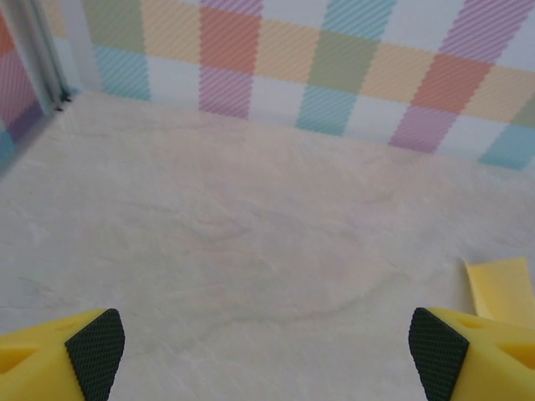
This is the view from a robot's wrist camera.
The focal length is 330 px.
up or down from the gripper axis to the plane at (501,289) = down
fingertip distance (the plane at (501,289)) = 0.41 m
